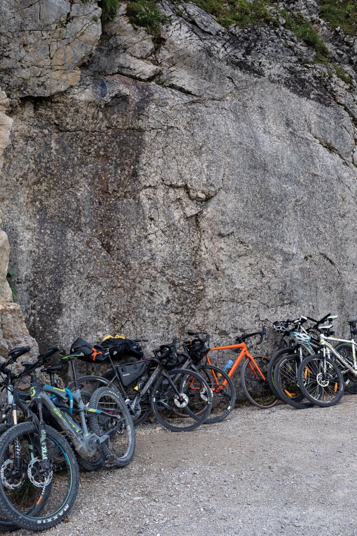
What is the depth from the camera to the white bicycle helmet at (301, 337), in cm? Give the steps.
Edge pixels: (290, 335), (310, 339)
True span across the view ≈ 36.3 cm
Span in pixels = √((310 − 290)² + (339 − 335)²) = 20 px
Focal length ≈ 440 px
Depth = focal length × true span ÷ span in pixels = 440 × 36.3 ÷ 20 = 798.6 cm
